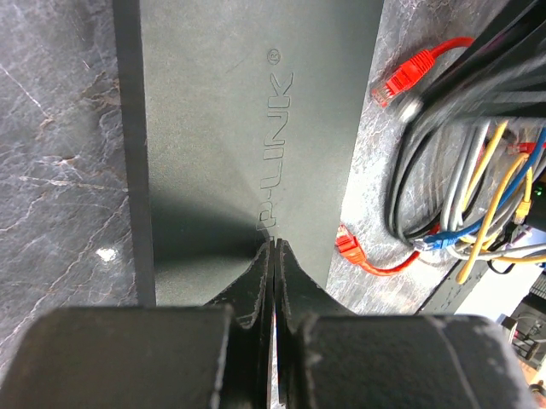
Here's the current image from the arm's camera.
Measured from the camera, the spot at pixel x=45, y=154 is 4.2 inches away.
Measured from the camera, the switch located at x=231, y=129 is 4.6 inches away.
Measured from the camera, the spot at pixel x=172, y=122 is 4.1 inches away.
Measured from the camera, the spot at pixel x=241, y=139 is 4.8 inches away.
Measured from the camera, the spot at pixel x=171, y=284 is 5.0 inches away.
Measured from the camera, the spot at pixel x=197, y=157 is 4.4 inches away.
